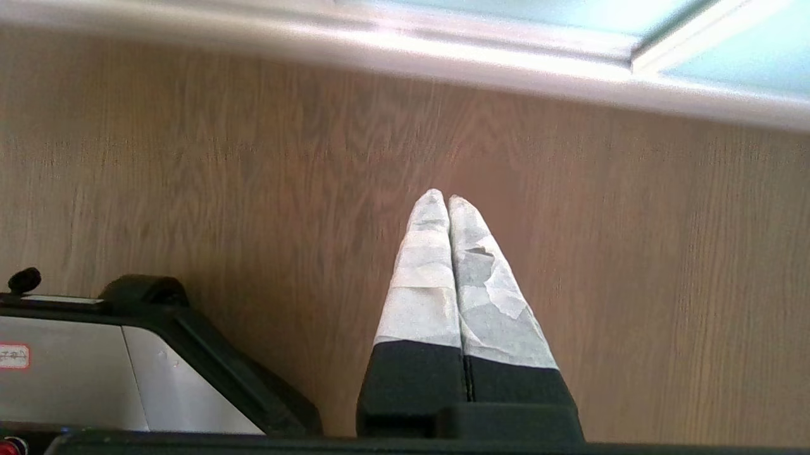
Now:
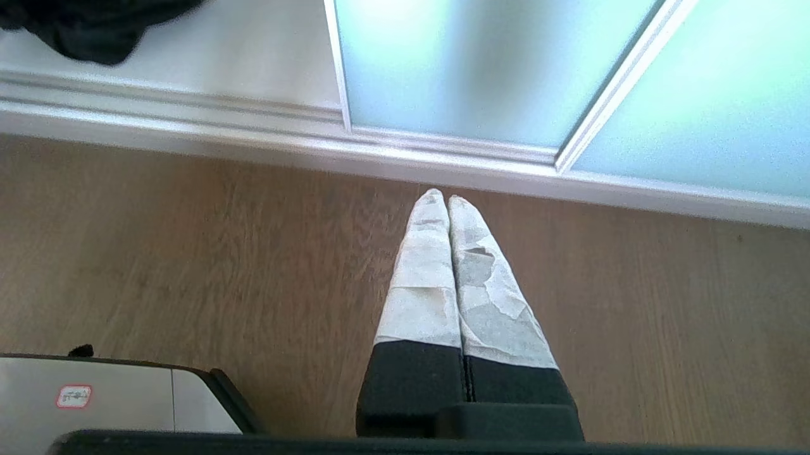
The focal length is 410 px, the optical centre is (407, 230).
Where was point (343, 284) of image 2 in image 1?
[336, 222]
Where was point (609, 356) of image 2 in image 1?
[646, 309]
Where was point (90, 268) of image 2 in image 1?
[23, 200]
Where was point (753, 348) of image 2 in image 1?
out of view
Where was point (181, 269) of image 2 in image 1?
[135, 202]
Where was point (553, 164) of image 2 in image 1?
[628, 62]
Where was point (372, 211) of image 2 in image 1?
[369, 123]
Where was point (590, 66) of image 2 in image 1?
out of view
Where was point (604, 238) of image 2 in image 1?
[673, 163]
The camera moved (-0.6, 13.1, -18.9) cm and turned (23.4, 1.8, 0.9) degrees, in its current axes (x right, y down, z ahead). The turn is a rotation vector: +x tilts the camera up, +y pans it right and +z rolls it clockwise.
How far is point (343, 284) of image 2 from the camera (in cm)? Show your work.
Same point in image 1: (336, 222)
Lens distortion: small
Corrected for the turn = (336, 222) rotated by (-23.4, -1.8, -0.9) degrees = (317, 400)
Parallax in y = 400 - 284 = 116 px
Pixels from centre = 400 - 230 = 170 px
Depth = (focal length * move down - pixels from centre * move ahead) / parallax = (410 * 13.1 - 170 * (-18.9)) / 116 = (5371 - (-3213)) / 116 = 8584 / 116 = 74.0 cm
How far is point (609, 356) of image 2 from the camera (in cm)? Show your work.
Same point in image 1: (646, 309)
Lens distortion: small
Corrected for the turn = (646, 309) rotated by (-23.4, -1.8, -0.9) degrees = (674, 501)
Parallax in y = 501 - 356 = 145 px
Pixels from centre = 501 - 230 = 271 px
Depth = (focal length * move down - pixels from centre * move ahead) / parallax = (410 * 13.1 - 271 * (-18.9)) / 145 = (5371 - (-5121.9)) / 145 = 10492.9 / 145 = 72.4 cm
